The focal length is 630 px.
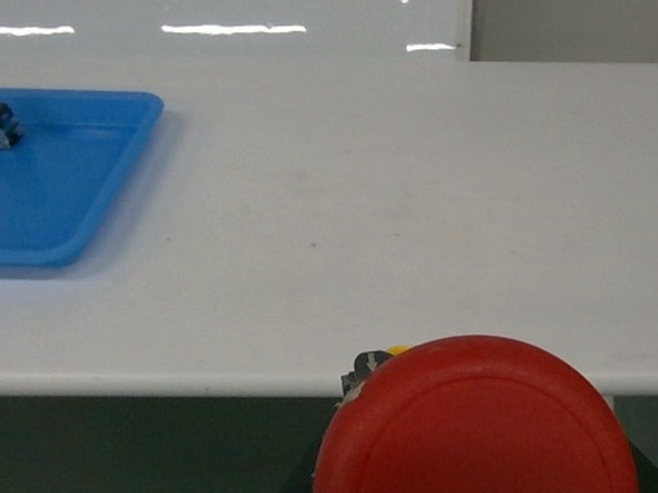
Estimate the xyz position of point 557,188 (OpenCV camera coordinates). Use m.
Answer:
(0.223, -0.057, 0.595)

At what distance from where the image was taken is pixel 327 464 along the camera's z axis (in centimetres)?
6.9

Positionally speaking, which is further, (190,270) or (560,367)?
(190,270)

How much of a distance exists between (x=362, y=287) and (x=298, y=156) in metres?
0.197

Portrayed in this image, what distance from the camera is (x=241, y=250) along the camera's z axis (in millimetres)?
554

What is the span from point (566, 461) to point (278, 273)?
0.471 m

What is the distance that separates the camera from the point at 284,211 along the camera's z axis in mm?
590

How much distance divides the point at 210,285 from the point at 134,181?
171 millimetres

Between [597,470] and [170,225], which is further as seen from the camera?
[170,225]

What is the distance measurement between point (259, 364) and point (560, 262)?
266mm

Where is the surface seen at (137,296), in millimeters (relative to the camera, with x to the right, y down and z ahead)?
(-152, 42, 520)

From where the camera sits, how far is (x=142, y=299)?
516 mm

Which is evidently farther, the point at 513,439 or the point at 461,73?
the point at 461,73

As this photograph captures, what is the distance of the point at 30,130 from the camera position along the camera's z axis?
0.707 meters

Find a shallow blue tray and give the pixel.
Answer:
[20, 188]

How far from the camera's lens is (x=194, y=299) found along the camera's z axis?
51.4cm

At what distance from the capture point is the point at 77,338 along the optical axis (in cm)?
49.2

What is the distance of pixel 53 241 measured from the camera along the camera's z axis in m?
0.571
